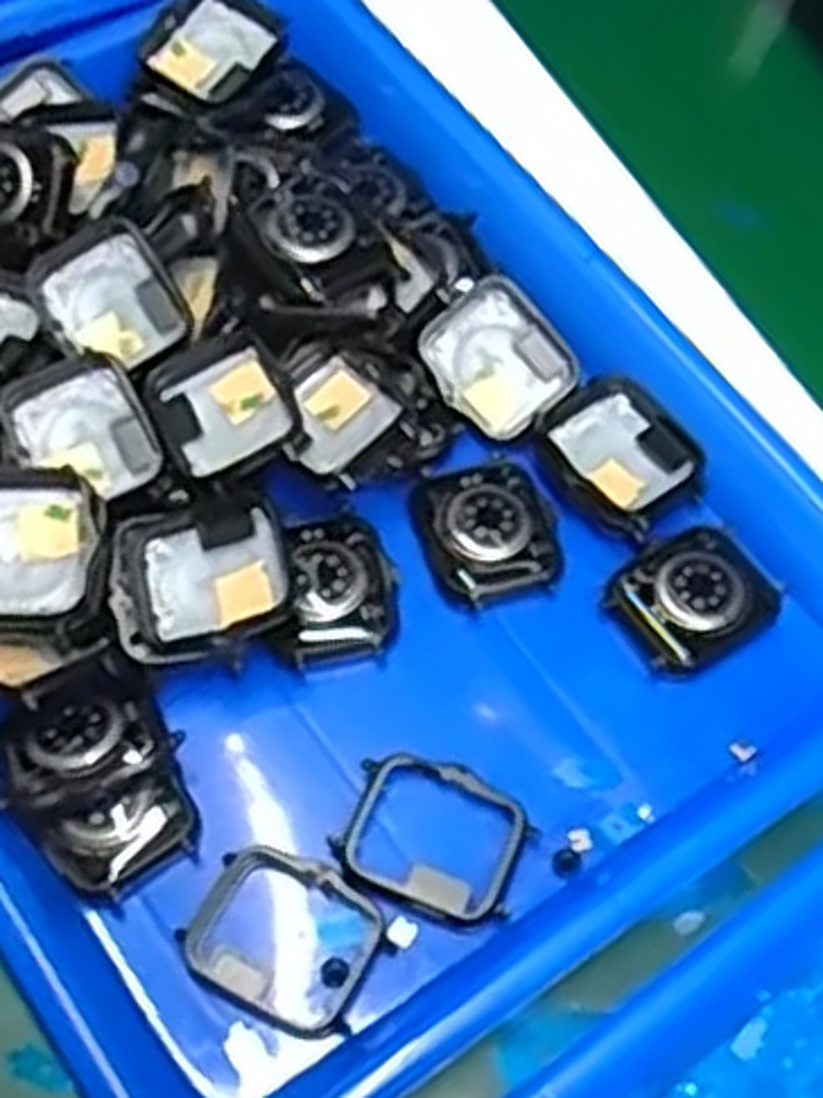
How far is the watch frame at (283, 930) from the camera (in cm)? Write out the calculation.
Opposite edges: (205, 893), (364, 983)
True span ≈ 4.6 cm
Span in pixels = √((364 - 205)² + (983 - 893)²) = 183 px
Focal length ≈ 1450 px
Distance = focal length × true span / span in pixels = 1450 × 4.6 / 183 = 36.4 cm
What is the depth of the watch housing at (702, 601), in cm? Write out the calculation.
Opposite edges: (636, 643), (745, 554)
True span ≈ 4.0 cm
Span in pixels = √((745 - 636)² + (643 - 554)²) = 141 px
Distance = focal length × true span / span in pixels = 1450 × 4.0 / 141 = 41.1 cm
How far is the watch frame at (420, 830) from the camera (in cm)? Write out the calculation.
Opposite edges: (355, 802), (516, 873)
True span ≈ 4.5 cm
Span in pixels = √((516 - 355)² + (873 - 802)²) = 176 px
Distance = focal length × true span / span in pixels = 1450 × 4.5 / 176 = 37.1 cm
